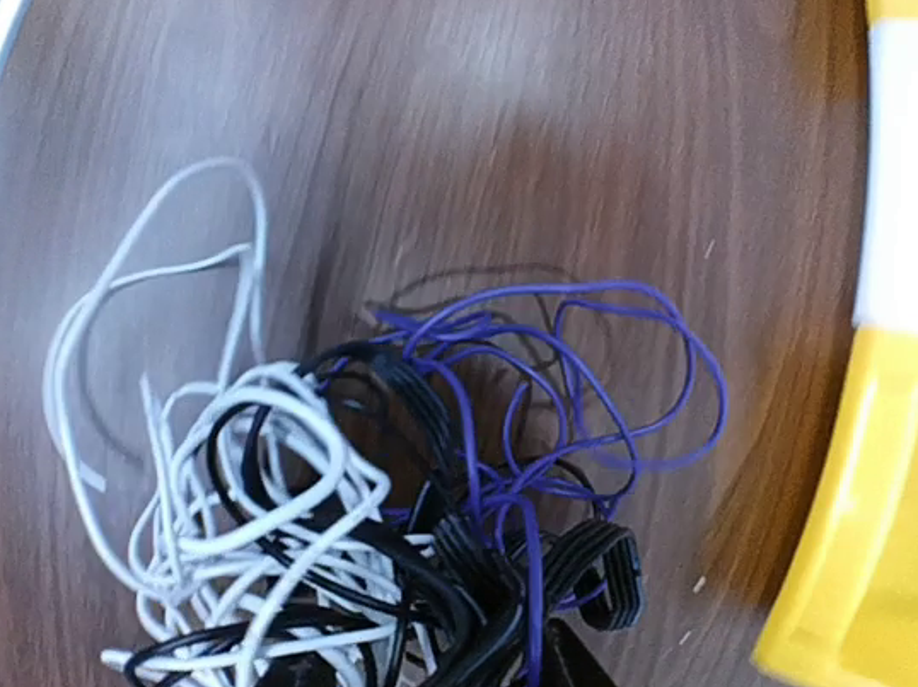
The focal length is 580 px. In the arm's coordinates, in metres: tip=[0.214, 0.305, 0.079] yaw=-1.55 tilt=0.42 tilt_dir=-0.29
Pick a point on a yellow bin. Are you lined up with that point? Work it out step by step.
Yellow bin: at (862, 633)
Spot straight below the gripper: (399, 524)
Error right in the picture ≈ 0.174 m
Error up in the picture ≈ -0.064 m
Picture right, in the arm's axes = (cos(yaw), sin(yaw)) = (cos(-1.55), sin(-1.55)) = (0.021, -1.000)
Picture up, in the arm's axes = (-sin(yaw), cos(yaw)) = (1.000, 0.021)
Move = error right × picture right + error up × picture up = 0.174 × (0.021, -1.000) + (-0.064) × (1.000, 0.021) = (-0.060, -0.175) m
Goal = tip + move = (0.214, 0.305) + (-0.060, -0.175) = (0.154, 0.130) m
Distance to move = √((-0.060)² + (-0.175)²) = 0.185 m
Lined up (within 0.02 m)? 0.185 ≥ 0.02, so no
